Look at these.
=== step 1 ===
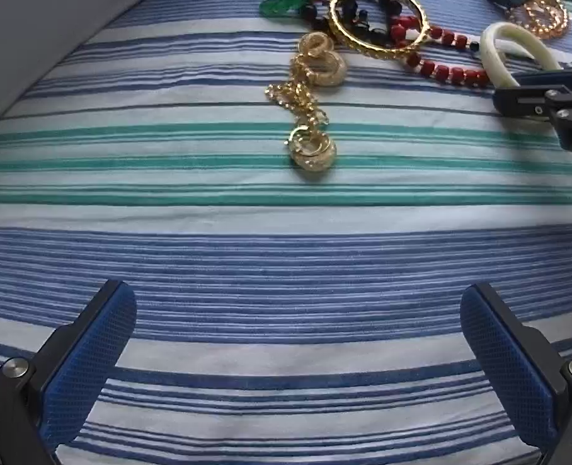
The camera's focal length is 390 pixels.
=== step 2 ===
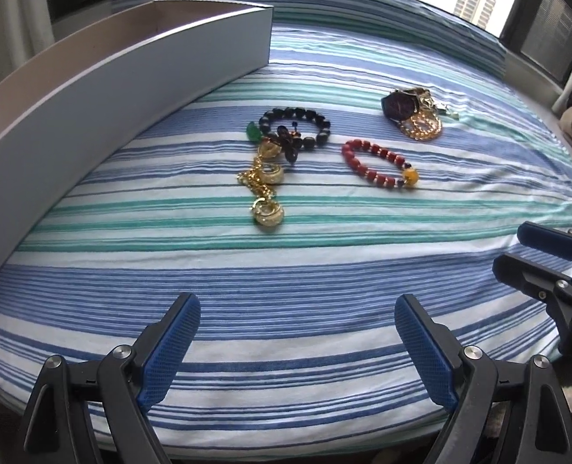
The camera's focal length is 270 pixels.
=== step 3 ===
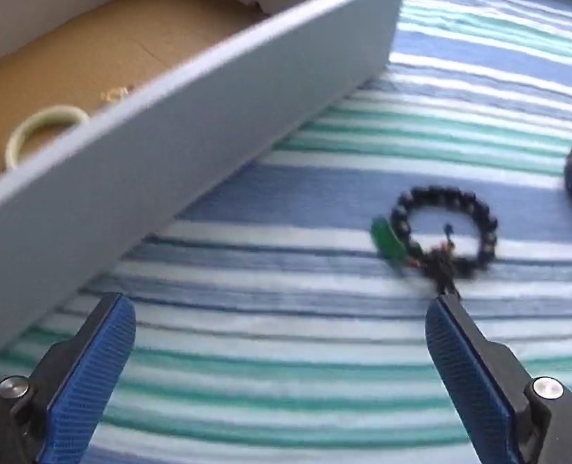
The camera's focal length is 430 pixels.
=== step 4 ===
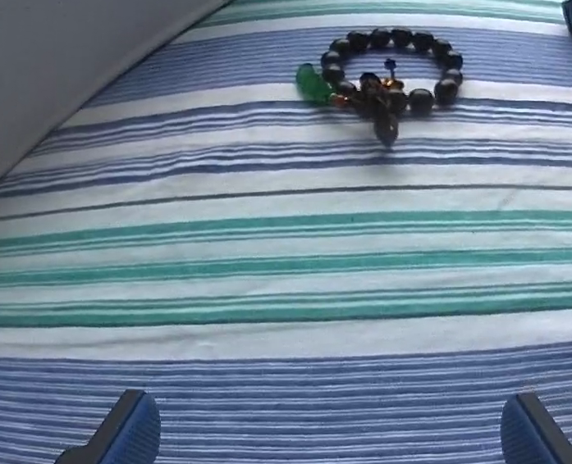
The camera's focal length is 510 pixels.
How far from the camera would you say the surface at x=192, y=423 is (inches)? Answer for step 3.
8.1
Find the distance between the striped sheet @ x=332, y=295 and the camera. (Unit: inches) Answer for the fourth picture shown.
7.6
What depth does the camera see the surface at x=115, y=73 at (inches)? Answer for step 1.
8.4
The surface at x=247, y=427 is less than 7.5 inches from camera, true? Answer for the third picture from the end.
yep
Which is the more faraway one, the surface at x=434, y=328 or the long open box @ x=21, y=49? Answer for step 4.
long open box @ x=21, y=49
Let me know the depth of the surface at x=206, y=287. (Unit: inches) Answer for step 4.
8.0
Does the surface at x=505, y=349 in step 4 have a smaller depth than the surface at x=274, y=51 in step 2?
yep
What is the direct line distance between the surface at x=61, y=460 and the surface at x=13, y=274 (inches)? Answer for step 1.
3.9
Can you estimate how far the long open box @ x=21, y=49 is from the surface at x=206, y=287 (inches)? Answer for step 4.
6.2
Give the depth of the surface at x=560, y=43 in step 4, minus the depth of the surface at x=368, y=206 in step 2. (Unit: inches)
1.6
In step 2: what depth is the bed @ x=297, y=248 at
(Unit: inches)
7.8
